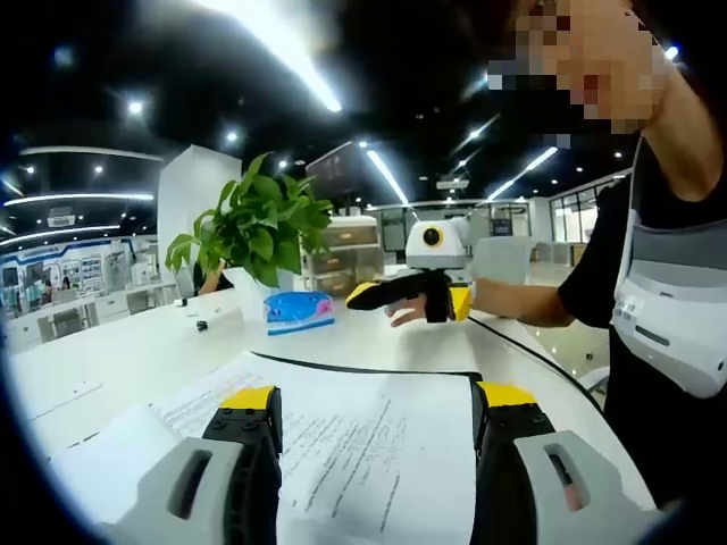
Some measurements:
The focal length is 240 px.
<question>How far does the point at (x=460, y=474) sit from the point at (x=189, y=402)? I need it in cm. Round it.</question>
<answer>26cm.</answer>
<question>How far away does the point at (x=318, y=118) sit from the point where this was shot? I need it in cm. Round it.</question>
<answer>288cm.</answer>
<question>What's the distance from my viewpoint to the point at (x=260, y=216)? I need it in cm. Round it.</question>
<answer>40cm.</answer>
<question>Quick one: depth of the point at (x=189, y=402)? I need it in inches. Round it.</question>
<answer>7in.</answer>
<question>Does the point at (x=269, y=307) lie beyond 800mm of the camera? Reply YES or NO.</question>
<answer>NO.</answer>
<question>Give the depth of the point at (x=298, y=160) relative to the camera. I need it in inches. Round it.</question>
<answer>155in.</answer>
